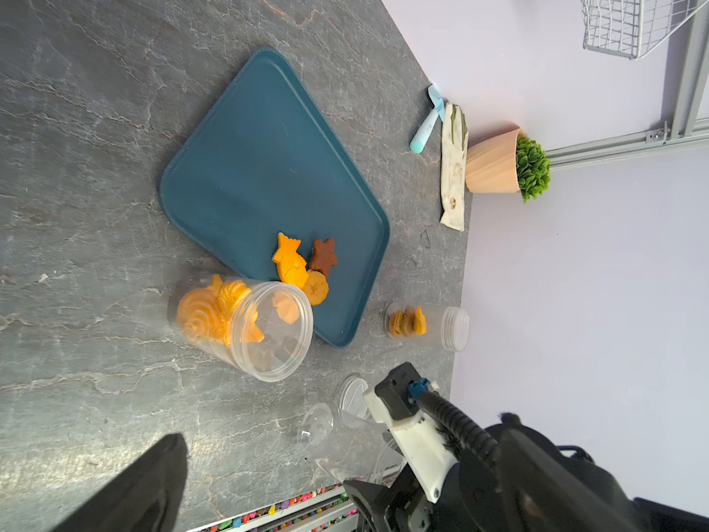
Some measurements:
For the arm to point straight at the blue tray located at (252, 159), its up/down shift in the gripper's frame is 4.0 cm up.
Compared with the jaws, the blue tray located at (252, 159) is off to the left.
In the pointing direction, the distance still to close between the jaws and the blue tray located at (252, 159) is 28.5 cm.
